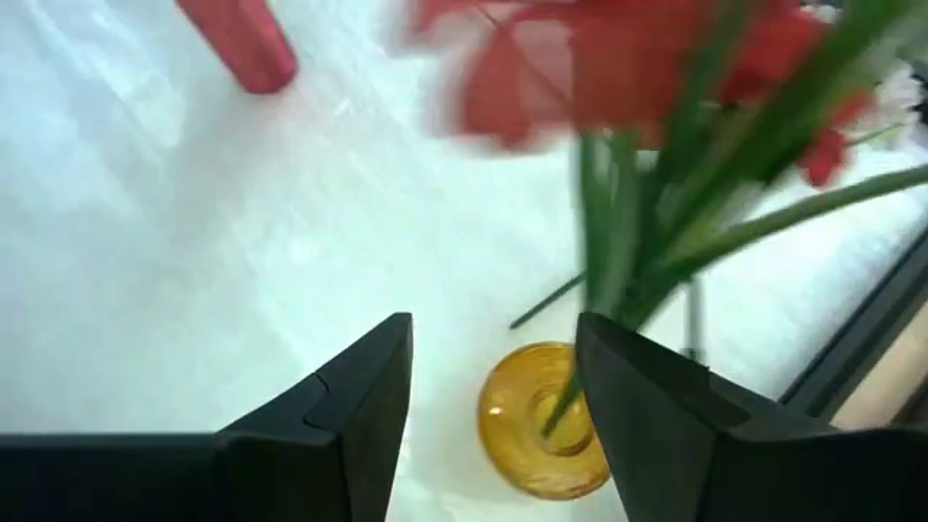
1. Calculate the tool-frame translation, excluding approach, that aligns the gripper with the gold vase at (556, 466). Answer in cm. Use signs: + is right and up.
(3.1, -10.2)
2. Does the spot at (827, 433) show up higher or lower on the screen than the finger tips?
lower
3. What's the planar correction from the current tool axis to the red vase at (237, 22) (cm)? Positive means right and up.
(-15.8, 9.5)
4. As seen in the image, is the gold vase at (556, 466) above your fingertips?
no
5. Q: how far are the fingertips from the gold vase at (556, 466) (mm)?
125
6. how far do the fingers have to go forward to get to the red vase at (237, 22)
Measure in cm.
24.2
